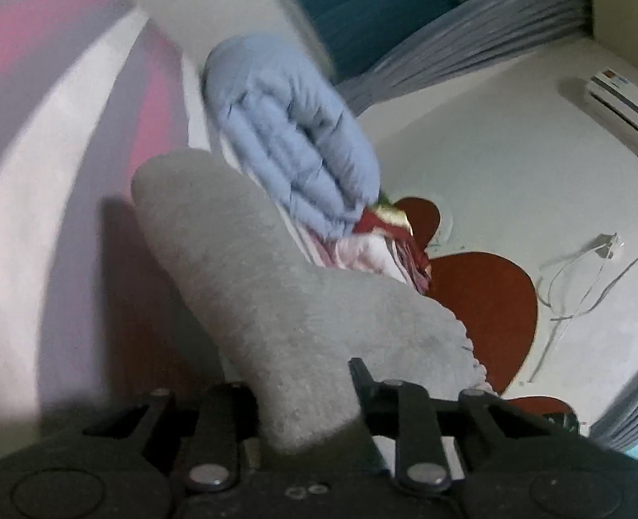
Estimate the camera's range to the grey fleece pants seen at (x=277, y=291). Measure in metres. 0.121 metres
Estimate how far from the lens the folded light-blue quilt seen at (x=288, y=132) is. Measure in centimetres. 79.3 centimetres
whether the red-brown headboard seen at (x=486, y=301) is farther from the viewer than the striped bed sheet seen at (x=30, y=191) Yes
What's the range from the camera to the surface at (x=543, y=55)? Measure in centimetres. 182.0 centimetres
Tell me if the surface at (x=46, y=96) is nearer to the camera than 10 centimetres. No
